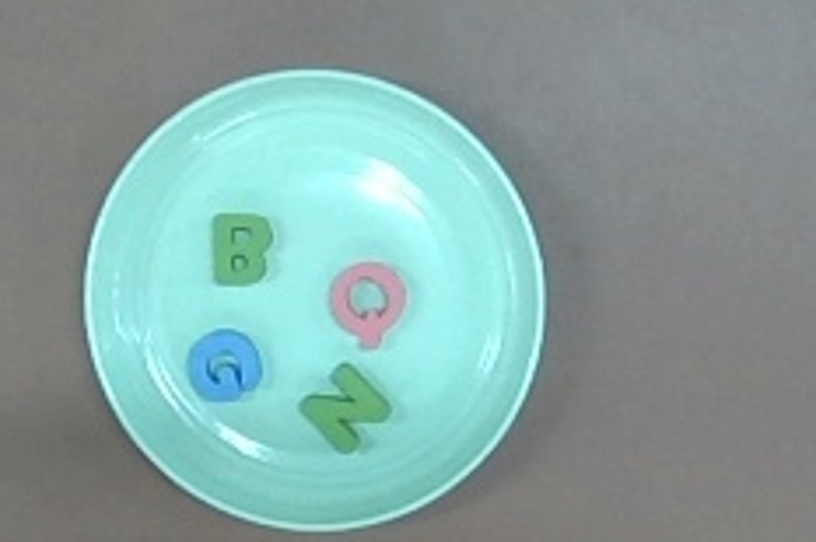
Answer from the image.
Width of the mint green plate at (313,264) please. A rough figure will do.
Looks like 8 in.
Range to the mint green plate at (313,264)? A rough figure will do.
24 in or so.
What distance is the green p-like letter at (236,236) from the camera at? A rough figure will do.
It's 24 in away.
